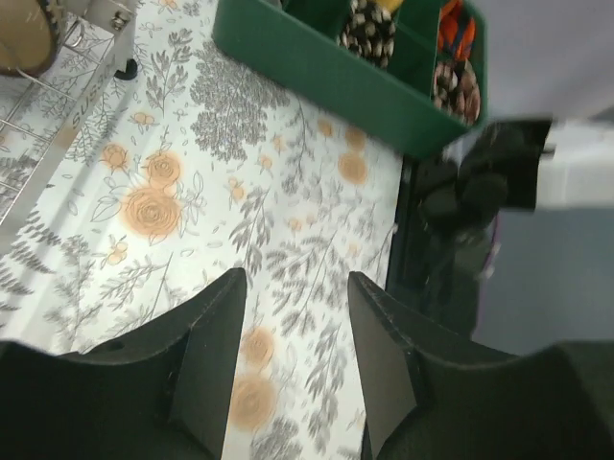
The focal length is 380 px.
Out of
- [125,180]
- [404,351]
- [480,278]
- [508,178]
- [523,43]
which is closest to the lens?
[404,351]

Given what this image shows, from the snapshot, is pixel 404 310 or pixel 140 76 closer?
pixel 404 310

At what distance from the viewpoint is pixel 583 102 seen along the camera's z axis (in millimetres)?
592

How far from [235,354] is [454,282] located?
1.194 ft

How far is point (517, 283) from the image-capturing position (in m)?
0.487

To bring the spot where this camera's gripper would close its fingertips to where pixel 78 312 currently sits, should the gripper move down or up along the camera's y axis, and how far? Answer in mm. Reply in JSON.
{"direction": "down", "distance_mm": 38}

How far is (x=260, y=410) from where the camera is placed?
0.971ft

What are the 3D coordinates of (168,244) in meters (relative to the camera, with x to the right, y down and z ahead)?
(-0.106, 0.009, 0.305)

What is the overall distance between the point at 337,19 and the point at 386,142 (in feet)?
0.491

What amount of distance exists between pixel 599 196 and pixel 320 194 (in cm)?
23.9

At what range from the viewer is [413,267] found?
41.0 cm

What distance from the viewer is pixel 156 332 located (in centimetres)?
8.5

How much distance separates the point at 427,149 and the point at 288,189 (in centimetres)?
17.9

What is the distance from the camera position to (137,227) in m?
0.299

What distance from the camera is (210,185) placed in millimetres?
338

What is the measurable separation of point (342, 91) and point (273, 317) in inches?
9.39

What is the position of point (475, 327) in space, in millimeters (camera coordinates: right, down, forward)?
(201, 107, 428)

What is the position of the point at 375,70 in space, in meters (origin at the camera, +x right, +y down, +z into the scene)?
(0.072, -0.153, 0.352)

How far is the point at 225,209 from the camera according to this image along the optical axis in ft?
1.107

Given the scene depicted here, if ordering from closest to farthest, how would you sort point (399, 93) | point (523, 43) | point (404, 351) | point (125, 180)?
point (404, 351)
point (125, 180)
point (399, 93)
point (523, 43)

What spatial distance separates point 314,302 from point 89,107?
236 millimetres

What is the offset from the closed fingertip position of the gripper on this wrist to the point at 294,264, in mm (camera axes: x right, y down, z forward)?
(-4, 11, 201)

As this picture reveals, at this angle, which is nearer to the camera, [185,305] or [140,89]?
[185,305]

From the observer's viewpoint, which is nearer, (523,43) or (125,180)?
(125,180)

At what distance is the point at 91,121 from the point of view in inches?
12.14

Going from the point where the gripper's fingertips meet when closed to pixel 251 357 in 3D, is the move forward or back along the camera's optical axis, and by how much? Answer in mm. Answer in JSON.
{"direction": "forward", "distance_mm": 157}

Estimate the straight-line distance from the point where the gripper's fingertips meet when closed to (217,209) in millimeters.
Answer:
201
